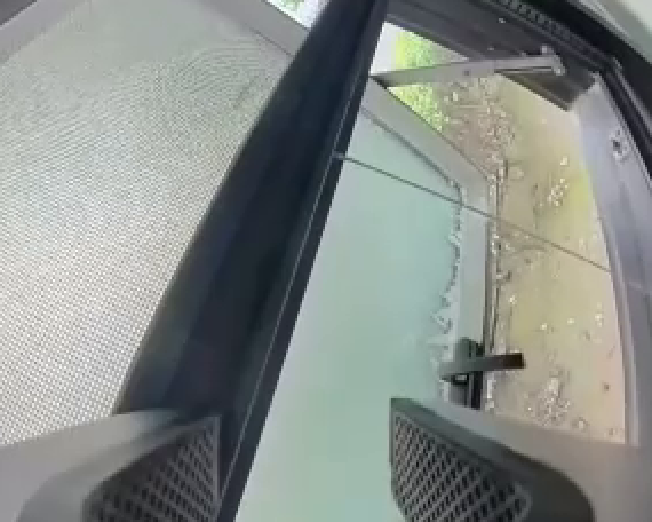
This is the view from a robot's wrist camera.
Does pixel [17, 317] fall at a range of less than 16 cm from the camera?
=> No
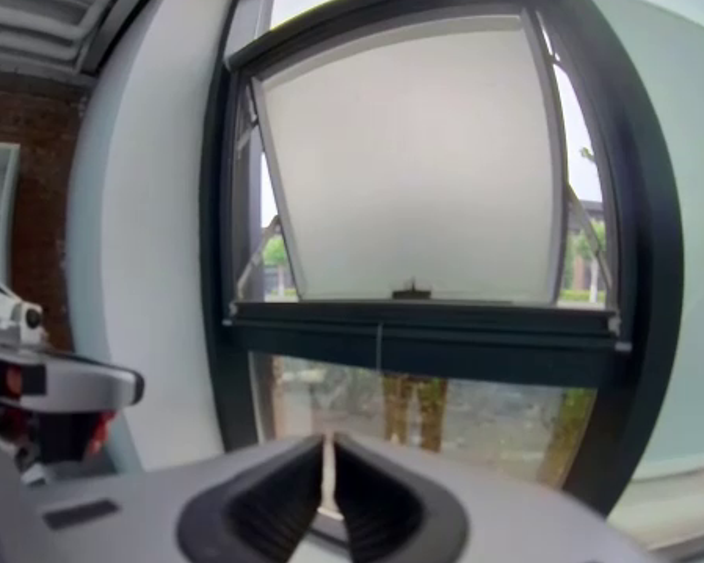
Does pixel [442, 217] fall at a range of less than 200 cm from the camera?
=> Yes
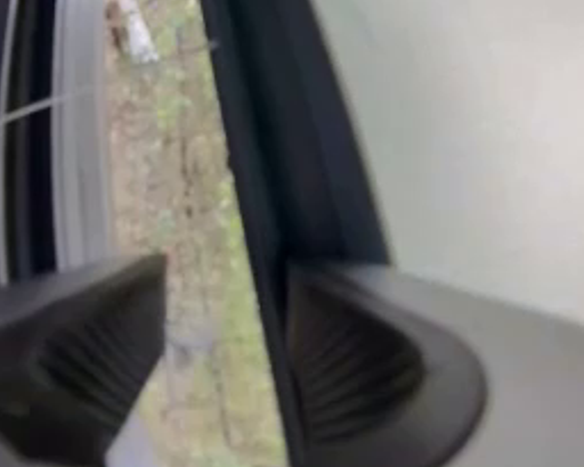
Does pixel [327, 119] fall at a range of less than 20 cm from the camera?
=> Yes
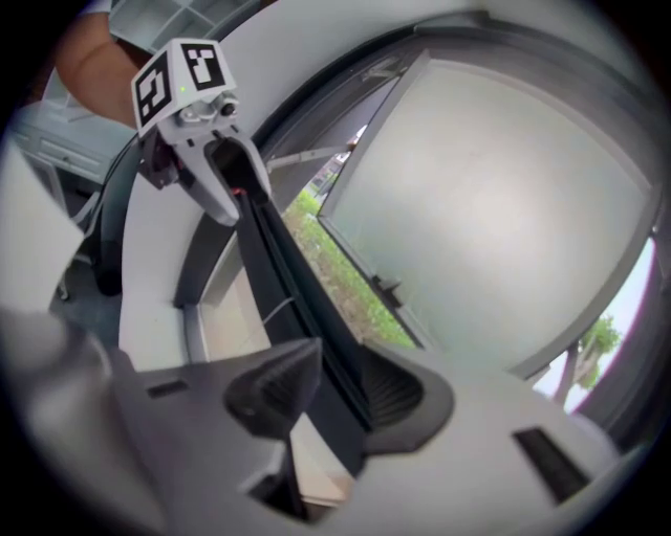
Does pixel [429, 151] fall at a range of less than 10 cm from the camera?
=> No
